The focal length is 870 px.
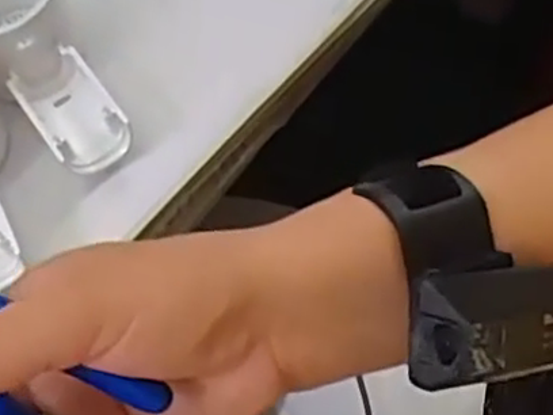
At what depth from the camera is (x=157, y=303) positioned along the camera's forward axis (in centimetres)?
24.2

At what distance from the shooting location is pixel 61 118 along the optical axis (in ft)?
1.357

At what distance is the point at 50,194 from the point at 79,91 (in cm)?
5.2

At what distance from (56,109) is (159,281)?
0.638 ft

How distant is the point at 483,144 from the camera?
0.319 m

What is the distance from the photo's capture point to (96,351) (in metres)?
0.240

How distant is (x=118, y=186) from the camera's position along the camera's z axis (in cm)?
40.8

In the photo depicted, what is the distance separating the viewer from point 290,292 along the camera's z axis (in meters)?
0.259

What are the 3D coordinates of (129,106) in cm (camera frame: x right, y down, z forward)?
(-6.9, -4.7, 41.8)

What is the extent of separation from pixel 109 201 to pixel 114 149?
0.079 ft

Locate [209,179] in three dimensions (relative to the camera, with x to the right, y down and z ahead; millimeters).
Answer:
(-31, -13, 419)

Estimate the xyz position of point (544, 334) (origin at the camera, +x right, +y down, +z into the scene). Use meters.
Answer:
(0.079, 0.038, 0.250)

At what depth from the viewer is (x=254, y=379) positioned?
0.266 metres

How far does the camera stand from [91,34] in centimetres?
43.7

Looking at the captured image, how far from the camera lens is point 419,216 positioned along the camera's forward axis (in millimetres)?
276
